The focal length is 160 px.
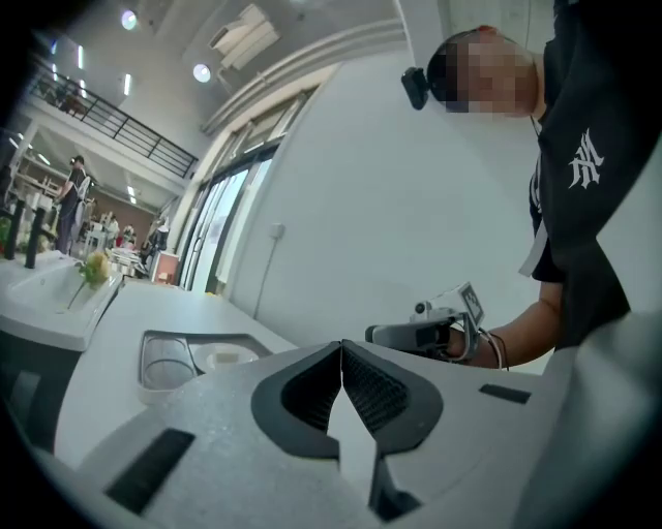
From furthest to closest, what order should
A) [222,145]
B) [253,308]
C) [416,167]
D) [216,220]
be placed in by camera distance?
[222,145], [216,220], [253,308], [416,167]

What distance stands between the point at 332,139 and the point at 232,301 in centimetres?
137.0

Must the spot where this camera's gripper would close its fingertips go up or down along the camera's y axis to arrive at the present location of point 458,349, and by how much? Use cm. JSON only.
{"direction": "down", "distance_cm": 6.4}

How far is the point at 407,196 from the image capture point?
657mm

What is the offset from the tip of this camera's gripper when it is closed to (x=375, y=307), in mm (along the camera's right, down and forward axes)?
(161, 125, 495)

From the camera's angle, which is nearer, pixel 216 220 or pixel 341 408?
pixel 341 408

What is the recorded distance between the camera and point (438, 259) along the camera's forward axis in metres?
0.547

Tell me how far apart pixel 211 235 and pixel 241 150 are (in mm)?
1972

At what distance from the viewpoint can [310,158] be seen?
3.298ft

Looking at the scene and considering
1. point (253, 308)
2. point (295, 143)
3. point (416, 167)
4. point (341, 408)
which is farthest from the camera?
point (295, 143)

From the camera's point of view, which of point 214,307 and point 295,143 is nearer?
point 214,307

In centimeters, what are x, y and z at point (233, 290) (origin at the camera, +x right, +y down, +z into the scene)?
(-71.5, 19.7, 99.0)

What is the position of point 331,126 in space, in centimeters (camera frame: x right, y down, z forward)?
(-2.0, -111.4, 102.9)

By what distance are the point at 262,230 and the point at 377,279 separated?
82.3cm

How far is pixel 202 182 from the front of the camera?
315.8cm

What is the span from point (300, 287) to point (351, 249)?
0.317m

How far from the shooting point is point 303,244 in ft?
2.726

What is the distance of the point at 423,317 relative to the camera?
0.754ft

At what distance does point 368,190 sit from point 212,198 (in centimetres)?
316.5

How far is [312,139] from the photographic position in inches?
41.98

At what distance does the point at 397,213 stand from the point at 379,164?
33.7 centimetres

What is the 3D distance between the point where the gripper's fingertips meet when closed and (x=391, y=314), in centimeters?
53.2

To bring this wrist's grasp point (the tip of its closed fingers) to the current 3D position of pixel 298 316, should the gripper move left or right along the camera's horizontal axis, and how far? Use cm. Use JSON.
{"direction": "left", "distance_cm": 18.2}

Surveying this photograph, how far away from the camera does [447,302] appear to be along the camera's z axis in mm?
208

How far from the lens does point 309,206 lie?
2.888 feet

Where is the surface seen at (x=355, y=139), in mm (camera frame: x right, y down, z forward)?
(143, -827, 881)

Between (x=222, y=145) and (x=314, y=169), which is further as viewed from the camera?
(x=222, y=145)
